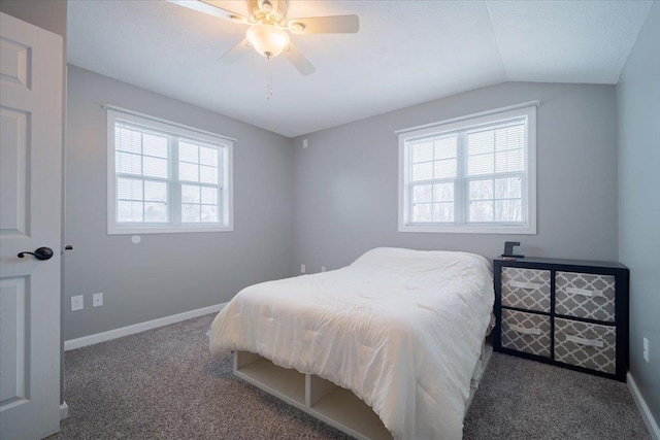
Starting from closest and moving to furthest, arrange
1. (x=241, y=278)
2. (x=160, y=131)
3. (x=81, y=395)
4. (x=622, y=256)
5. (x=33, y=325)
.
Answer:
(x=33, y=325)
(x=81, y=395)
(x=622, y=256)
(x=160, y=131)
(x=241, y=278)

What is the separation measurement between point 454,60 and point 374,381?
2522mm

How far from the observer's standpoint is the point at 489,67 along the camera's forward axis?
2.59 metres

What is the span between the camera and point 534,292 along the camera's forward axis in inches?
93.9

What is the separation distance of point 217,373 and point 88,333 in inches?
57.6

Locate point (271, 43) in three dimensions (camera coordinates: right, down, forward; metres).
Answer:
(-0.34, -1.04, 1.73)

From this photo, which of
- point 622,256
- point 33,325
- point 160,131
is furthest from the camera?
point 160,131

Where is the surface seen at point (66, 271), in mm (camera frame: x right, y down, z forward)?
(-2279, 446, 2533)

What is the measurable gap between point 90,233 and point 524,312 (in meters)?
3.86

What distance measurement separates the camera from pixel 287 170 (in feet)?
15.2

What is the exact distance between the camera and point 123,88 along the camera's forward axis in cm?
287

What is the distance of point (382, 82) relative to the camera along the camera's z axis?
2.89 m

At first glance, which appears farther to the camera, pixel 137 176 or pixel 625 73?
pixel 137 176

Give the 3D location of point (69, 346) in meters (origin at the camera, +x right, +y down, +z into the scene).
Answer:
(-2.26, 1.10, 2.55)

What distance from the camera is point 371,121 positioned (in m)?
3.82

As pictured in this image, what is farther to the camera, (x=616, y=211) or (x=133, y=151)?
(x=133, y=151)

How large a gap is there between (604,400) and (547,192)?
1.63m

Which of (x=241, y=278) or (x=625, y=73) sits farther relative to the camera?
(x=241, y=278)

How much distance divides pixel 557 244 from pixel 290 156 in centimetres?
359

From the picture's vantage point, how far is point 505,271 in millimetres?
2521

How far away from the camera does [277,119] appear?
386cm

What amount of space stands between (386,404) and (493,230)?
2.27 m

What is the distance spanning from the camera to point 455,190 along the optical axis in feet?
10.6
